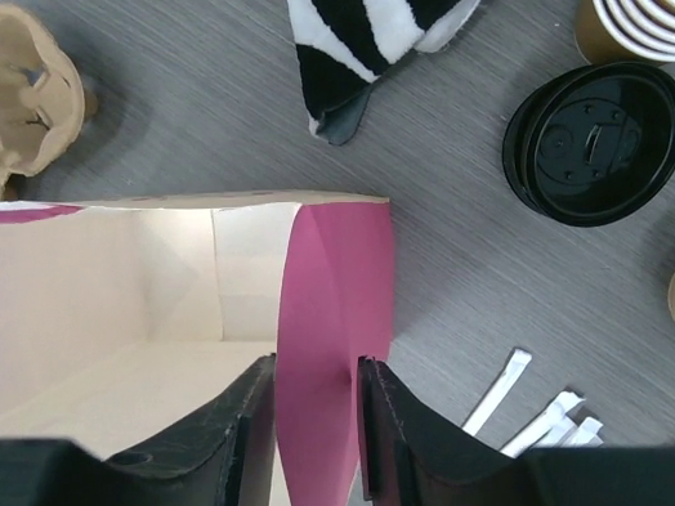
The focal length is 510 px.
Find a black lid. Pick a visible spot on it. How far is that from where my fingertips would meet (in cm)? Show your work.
Where the fingertips would meet: at (319, 369), depth: about 14.9 cm
Black lid: at (594, 142), depth: about 29.0 cm
Forward = object depth - fingertip depth = 29.0 - 14.9 = 14.1 cm
Right of the fingertips: about 15.7 cm
Down from the fingertips: about -11.5 cm
Distance = sqrt(forward^2 + right^2 + down^2) = sqrt(14.1^2 + 15.7^2 + (-11.5)^2) = 24.0 cm
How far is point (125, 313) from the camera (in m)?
0.391
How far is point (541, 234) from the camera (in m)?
0.353
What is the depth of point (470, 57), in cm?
33.9
